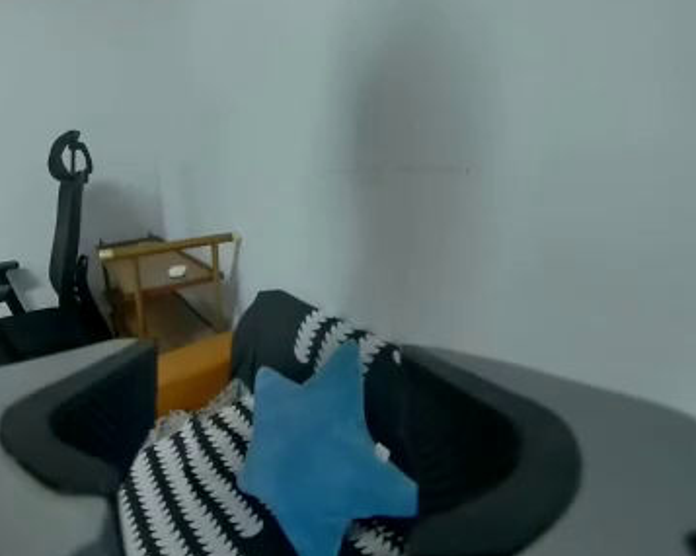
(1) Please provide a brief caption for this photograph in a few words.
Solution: Gripper approaching a cushion on patterned fabric
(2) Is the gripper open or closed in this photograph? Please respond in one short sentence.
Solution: The gripper is open.
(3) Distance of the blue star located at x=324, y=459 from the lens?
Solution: 397 millimetres or so.
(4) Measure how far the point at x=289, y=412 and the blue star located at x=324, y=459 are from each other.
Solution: About 92 millimetres apart.
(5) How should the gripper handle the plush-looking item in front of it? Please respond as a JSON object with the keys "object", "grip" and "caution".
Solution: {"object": "blue star-shaped cushion", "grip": "Close the jaws gently around the soft body or one of its points.", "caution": "Avoid catching the patterned fabric beneath it."}
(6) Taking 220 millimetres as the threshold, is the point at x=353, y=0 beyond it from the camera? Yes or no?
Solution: yes
